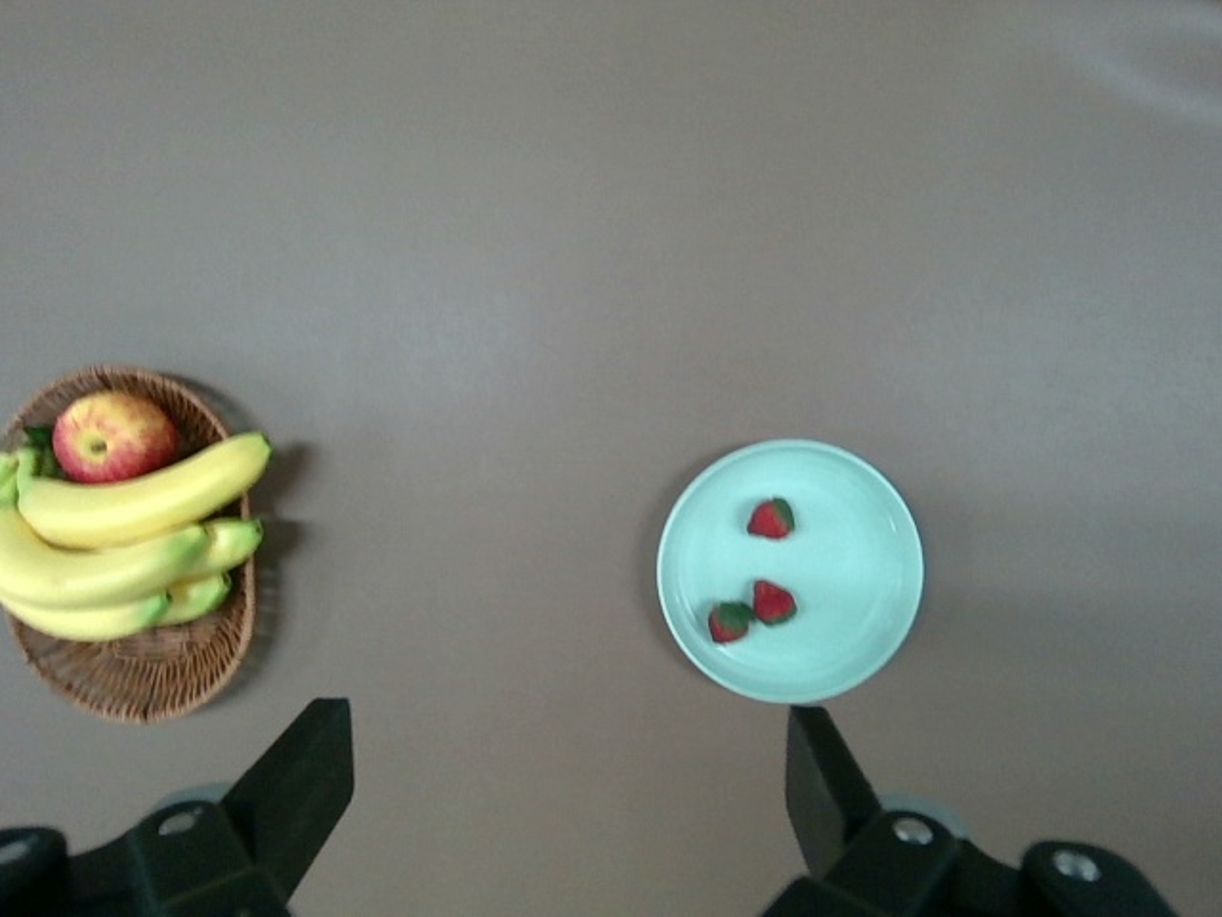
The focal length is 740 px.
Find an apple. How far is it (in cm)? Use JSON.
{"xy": [111, 434], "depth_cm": 52.2}
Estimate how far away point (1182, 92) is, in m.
0.542
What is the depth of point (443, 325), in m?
0.576
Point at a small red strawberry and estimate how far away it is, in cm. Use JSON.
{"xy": [774, 602], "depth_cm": 55.8}
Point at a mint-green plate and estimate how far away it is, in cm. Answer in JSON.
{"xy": [850, 564], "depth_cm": 57.1}
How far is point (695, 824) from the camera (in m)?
0.596
